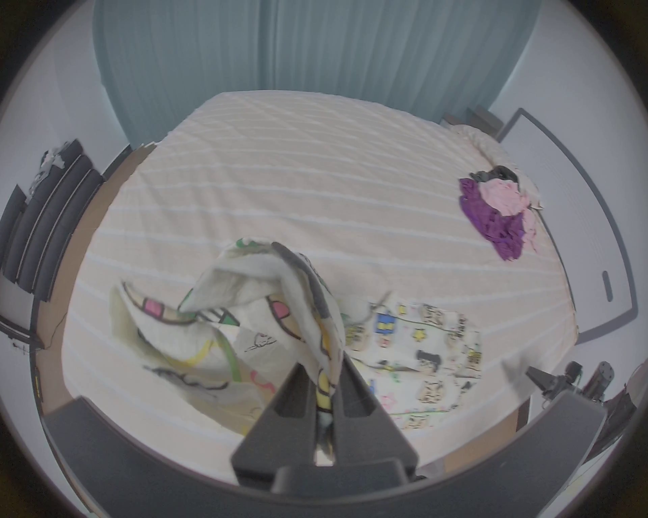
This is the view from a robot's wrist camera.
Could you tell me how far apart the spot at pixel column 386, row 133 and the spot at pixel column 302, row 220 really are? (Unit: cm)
56.5 centimeters.
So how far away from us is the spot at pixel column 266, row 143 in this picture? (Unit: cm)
44.3 centimeters.
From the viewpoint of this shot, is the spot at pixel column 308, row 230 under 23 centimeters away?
No.
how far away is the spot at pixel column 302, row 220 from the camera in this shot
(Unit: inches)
13.1 inches.
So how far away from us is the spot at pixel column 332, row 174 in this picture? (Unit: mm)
409 millimeters.
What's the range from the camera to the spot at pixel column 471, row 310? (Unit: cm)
29.7 centimeters.
